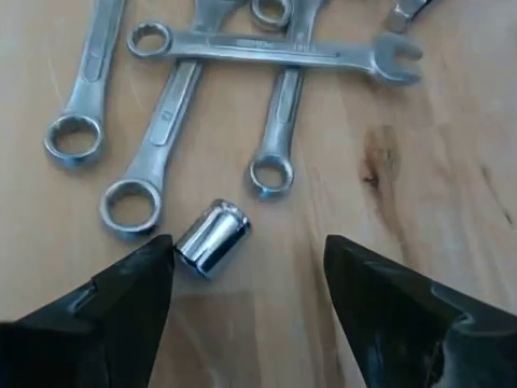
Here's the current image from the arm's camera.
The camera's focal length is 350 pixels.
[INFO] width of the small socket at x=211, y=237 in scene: 0.014 m
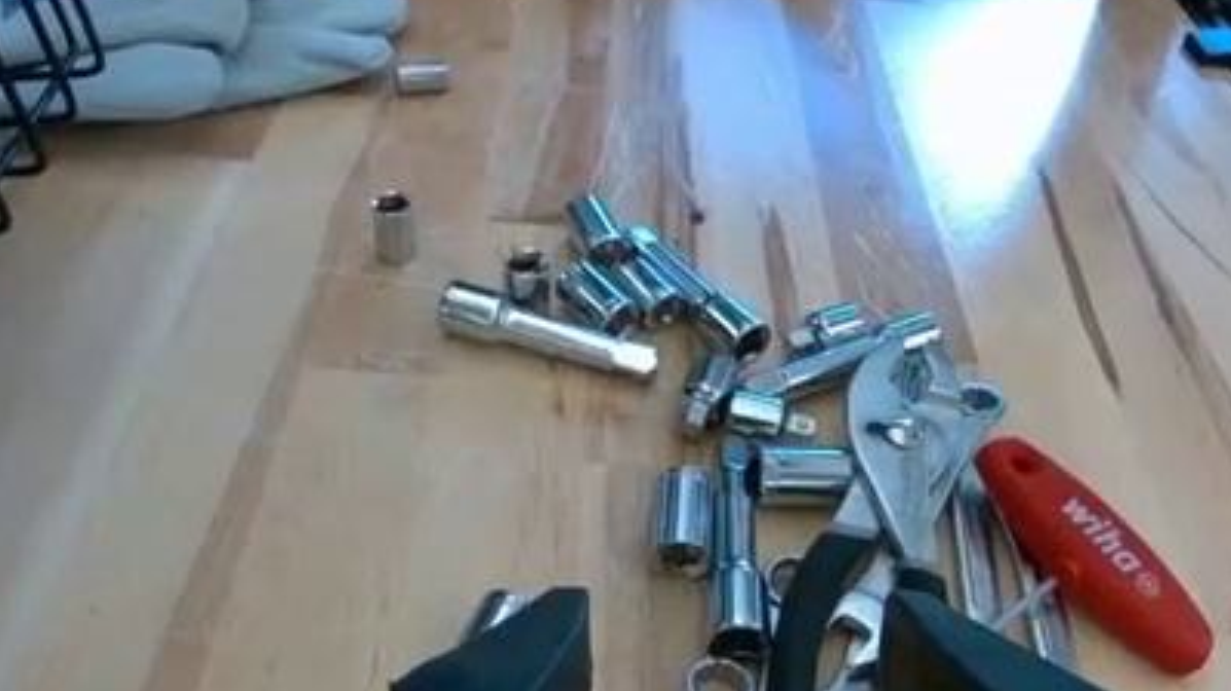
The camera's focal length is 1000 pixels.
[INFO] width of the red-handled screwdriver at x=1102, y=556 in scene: 0.027 m
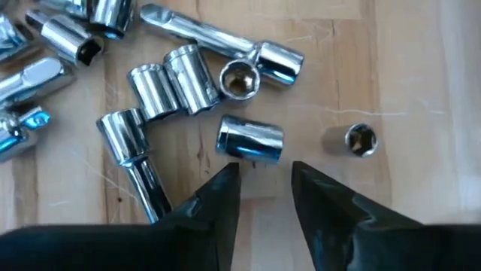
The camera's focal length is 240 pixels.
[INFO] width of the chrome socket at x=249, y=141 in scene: 0.015 m
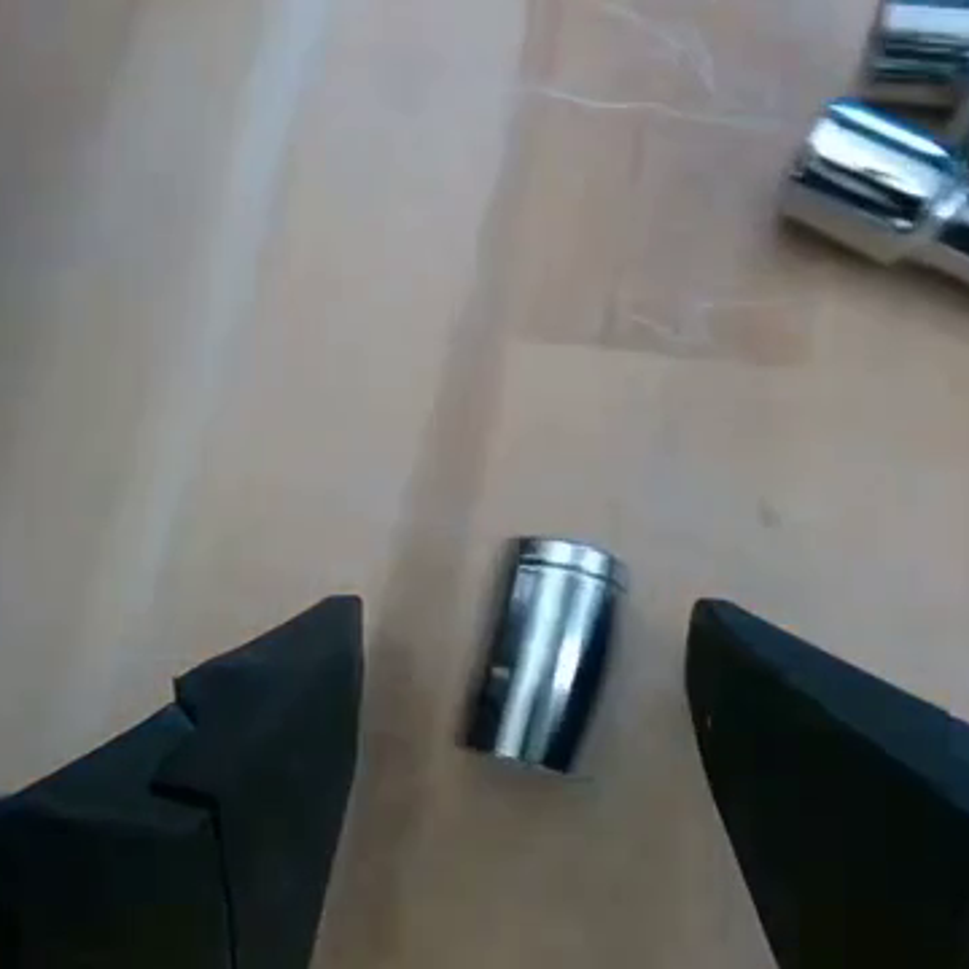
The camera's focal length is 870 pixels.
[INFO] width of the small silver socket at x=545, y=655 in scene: 0.014 m
